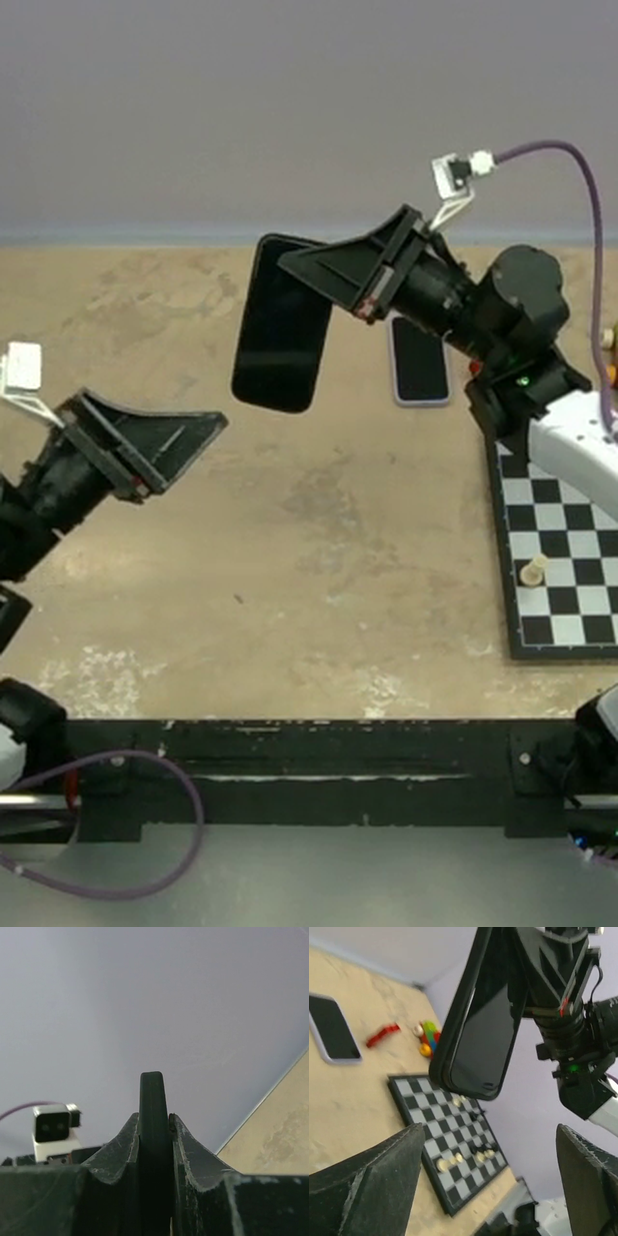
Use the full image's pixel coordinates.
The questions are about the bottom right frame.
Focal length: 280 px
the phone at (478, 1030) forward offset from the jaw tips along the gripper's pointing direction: 7 centimetres.
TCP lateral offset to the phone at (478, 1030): Left: 1 centimetre.
